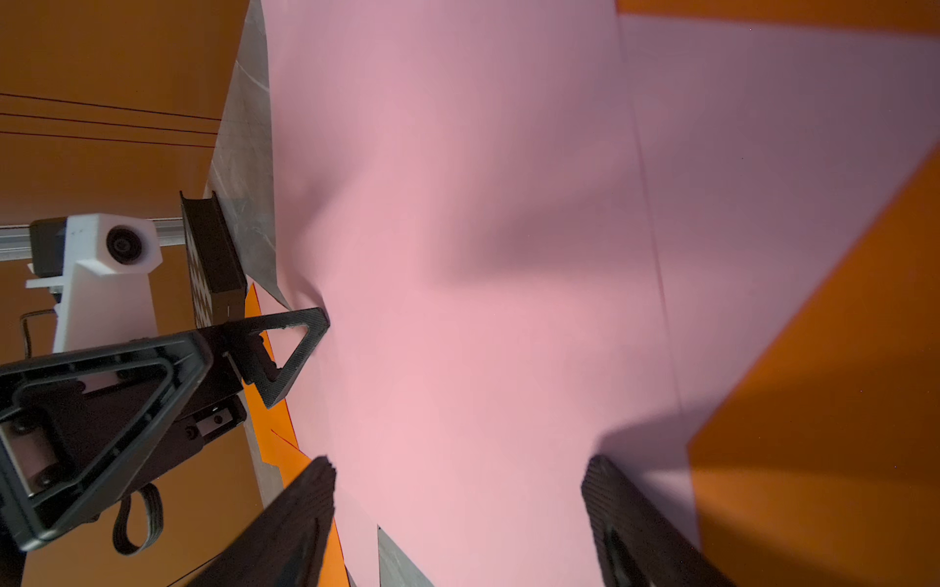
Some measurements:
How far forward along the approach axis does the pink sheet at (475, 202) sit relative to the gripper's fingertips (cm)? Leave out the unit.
5.5

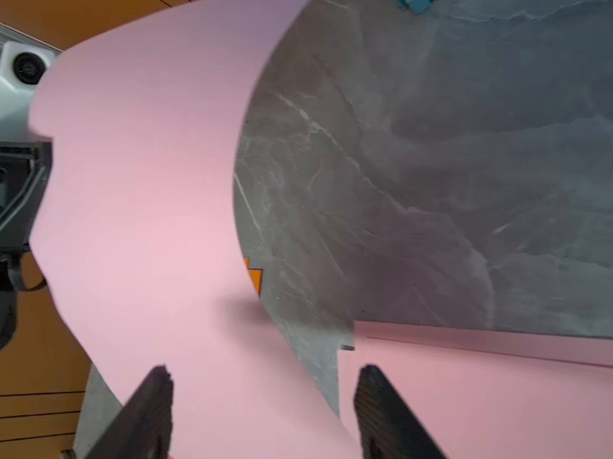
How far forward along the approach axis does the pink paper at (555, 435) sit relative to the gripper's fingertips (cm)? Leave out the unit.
5.8

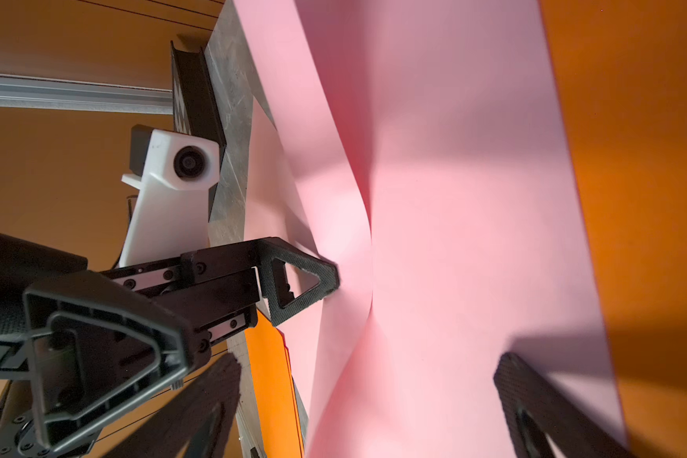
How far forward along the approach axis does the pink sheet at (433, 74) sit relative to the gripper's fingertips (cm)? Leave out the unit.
5.2

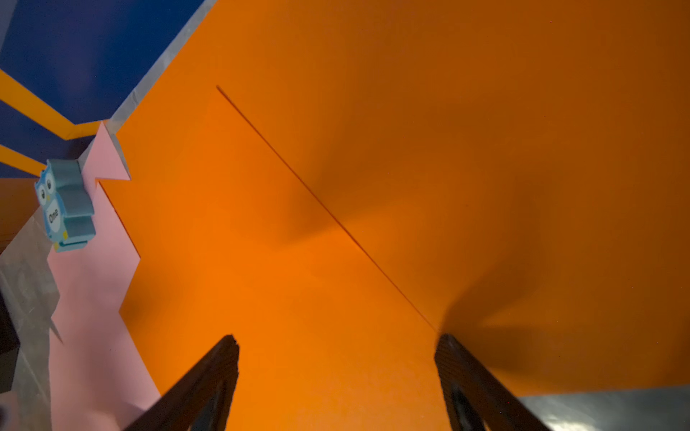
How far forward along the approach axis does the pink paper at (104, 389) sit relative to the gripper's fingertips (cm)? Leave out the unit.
8.4

